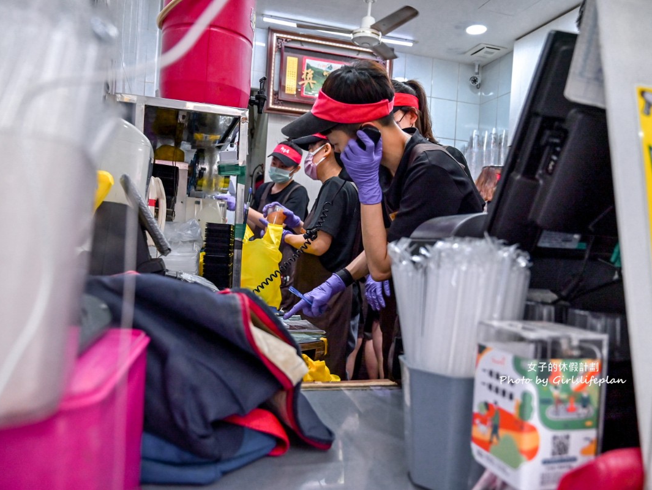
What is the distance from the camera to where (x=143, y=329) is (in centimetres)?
51

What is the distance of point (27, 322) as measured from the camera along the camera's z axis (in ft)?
1.00

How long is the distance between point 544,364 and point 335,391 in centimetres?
47

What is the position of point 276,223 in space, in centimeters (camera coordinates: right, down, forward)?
(-31, -13, 288)

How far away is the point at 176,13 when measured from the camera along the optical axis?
5.13 ft

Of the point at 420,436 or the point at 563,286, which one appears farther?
the point at 563,286

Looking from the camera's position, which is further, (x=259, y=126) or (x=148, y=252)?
(x=259, y=126)

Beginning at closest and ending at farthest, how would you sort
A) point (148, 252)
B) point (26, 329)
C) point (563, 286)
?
point (26, 329) → point (563, 286) → point (148, 252)

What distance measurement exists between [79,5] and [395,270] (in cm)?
40

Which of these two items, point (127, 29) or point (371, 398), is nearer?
point (371, 398)

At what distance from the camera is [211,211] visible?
85.6 inches

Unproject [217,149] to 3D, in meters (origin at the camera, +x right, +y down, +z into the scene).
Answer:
(-0.54, -0.47, 2.27)

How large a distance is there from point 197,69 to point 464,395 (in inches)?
61.6

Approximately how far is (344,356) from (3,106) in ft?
7.22

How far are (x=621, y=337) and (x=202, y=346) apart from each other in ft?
1.52

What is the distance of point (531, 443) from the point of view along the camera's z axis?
39 centimetres

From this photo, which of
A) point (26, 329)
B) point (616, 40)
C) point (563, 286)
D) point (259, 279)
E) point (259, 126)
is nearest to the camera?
point (26, 329)

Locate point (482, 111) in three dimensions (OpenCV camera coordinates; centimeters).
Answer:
(177, -151, 529)

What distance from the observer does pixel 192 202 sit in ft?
7.14

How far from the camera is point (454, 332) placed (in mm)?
485

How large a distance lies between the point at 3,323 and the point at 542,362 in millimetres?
419

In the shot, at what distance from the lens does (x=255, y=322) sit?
56cm

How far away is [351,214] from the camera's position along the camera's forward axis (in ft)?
7.96
